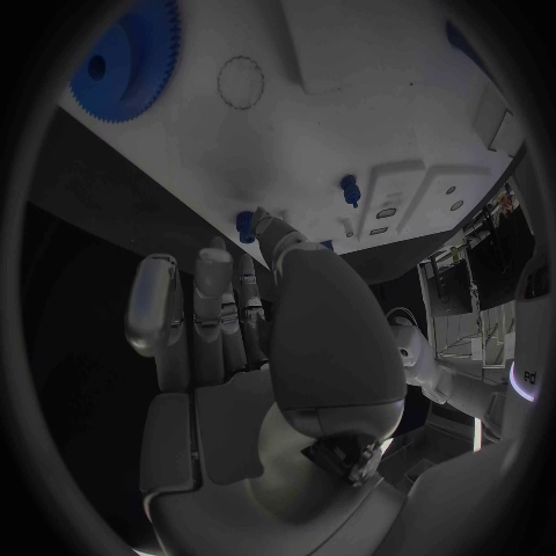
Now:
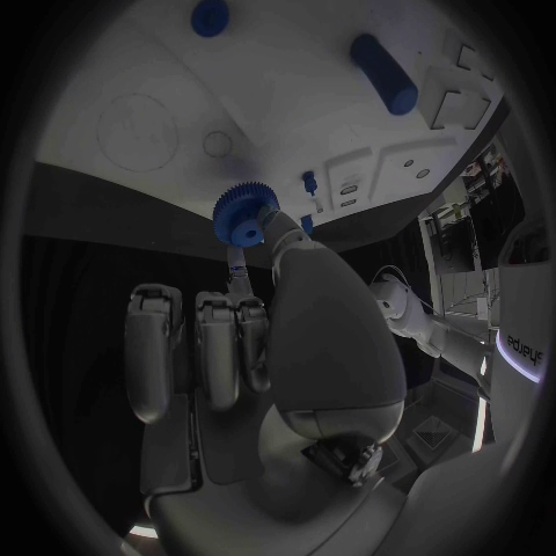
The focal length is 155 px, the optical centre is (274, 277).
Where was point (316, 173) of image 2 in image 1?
[359, 179]
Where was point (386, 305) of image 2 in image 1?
[403, 352]
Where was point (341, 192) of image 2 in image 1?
[377, 215]
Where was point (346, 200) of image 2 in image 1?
[377, 227]
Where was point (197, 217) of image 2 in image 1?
[190, 213]
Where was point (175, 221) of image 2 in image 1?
[160, 214]
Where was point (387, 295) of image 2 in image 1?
[405, 342]
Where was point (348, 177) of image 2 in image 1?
[392, 195]
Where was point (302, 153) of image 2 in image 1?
[353, 143]
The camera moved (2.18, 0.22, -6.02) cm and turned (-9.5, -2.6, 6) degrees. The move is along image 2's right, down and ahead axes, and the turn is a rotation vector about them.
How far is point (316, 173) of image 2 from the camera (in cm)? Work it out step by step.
In image 1: (359, 179)
Lens distortion: too large to triangulate
Depth ≈ 15.8 cm
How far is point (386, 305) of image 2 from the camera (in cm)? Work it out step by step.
In image 1: (403, 352)
Lens distortion: too large to triangulate
Depth ≈ 28.8 cm
